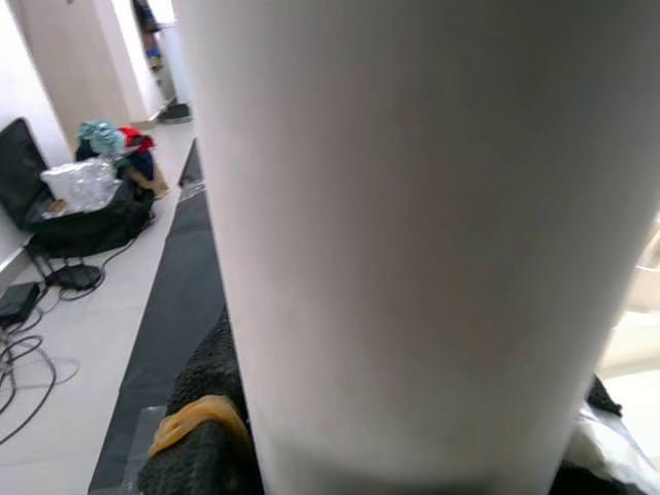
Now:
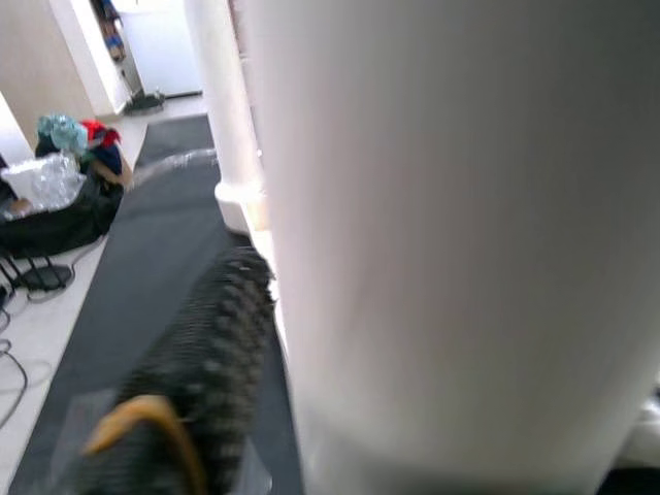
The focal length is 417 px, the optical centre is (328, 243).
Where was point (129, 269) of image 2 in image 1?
[186, 283]
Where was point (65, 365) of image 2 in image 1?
[131, 375]
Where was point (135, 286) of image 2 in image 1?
[193, 300]
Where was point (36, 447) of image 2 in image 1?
[110, 454]
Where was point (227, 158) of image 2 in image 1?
hidden
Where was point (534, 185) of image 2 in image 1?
out of view
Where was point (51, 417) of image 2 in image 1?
[121, 425]
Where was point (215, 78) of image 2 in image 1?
hidden
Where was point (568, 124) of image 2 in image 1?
out of view
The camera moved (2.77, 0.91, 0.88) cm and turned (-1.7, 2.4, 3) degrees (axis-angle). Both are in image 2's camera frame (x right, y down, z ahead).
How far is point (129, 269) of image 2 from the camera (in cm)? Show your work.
In image 1: (186, 283)
Lens distortion: small
With the camera's turn undone = (186, 283) rotated by (1.7, -2.4, -3) degrees = (169, 279)
Parallax in x = 169 - 129 = 40 px
Pixels from centre = 169 - 328 = -159 px
Depth = (focal length × move right - pixels from centre × move ahead) / parallax = (417 × 2.77 - (-159) × 0.88) / 40 = (1155.09 - (-139.92)) / 40 = 1295.01 / 40 = 32.4 cm
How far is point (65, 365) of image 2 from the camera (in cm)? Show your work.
In image 1: (131, 375)
Lens distortion: small
With the camera's turn undone = (131, 375) rotated by (1.7, -2.4, -3) degrees = (118, 375)
Parallax in x = 118 - 65 = 53 px
Pixels from centre = 118 - 328 = -210 px
Depth = (focal length × move right - pixels from centre × move ahead) / parallax = (417 × 2.77 - (-210) × 0.88) / 53 = (1155.09 - (-184.8)) / 53 = 1339.89 / 53 = 25.3 cm
